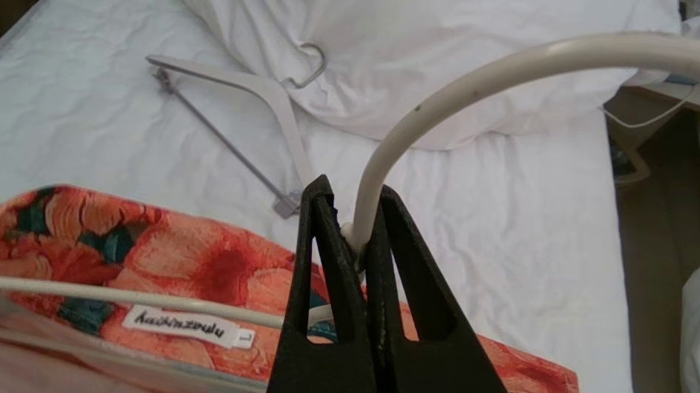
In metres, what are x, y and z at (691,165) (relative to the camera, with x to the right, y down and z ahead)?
(1.131, -0.103, 1.667)

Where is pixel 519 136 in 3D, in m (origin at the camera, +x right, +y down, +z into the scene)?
(0.329, -0.117, 0.968)

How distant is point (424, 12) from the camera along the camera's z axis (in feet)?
2.506

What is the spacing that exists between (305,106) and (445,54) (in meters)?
0.247

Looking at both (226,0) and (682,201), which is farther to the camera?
(682,201)

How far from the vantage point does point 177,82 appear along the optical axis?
2.801 ft

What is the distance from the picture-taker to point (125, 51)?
34.31 inches

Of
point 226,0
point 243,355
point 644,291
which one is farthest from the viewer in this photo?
point 644,291

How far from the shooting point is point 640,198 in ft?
5.717

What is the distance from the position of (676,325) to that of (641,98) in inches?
26.68

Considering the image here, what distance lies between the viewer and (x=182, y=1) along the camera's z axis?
3.197ft

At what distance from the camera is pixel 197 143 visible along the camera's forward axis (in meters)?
0.800

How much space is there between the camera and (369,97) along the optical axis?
2.723 ft

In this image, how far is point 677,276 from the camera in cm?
157.6

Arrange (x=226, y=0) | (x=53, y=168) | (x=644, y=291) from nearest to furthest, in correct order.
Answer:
1. (x=53, y=168)
2. (x=226, y=0)
3. (x=644, y=291)

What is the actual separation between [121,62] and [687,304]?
130.1 centimetres

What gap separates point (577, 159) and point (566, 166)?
39 mm

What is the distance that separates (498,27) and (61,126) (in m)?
0.723

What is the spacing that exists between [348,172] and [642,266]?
121.3 centimetres

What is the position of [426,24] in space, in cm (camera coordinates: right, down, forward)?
(11.8, -26.9, 76.9)

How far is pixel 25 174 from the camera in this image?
0.690 metres

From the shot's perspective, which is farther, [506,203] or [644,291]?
[644,291]

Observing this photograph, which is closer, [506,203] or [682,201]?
[506,203]
